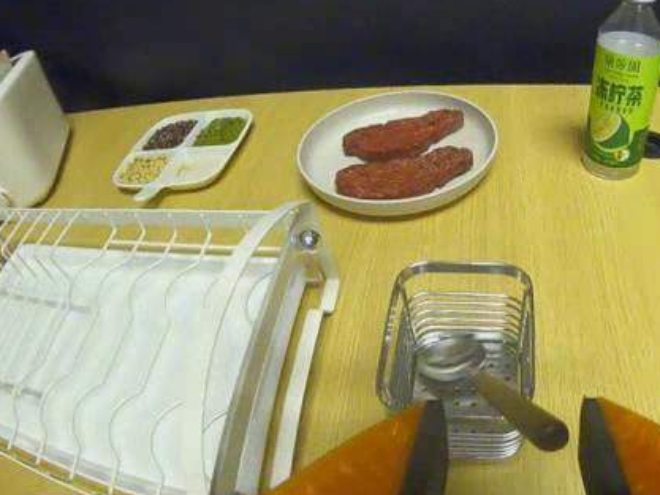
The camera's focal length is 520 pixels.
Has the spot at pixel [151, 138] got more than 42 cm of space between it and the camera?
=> Yes
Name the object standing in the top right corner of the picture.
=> It is a clear bottle with a green label.
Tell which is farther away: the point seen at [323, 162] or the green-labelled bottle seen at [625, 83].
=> The point seen at [323, 162]
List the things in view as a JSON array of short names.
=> ["white wire dish rack", "metal wire basket", "spoon", "round plate", "two reddish-brown meat-like pieces", "divided dish of beans or grains", "bottle with green label", "white object at left edge", "black object at right edge", "wood-coloured tabletop", "orange and black gripper fingers"]
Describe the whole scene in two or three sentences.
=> A light wood-coloured tabletop holds a white wire rack, a metal wire basket with a spoon in it, a round plate with two reddish-brown pieces that look like meat, and a small divided dish of beans or grains. A bottle with a green label stands on the right, and part of a white object shows on the left. Two orange and black gripper fingers reach in from the bottom edge.
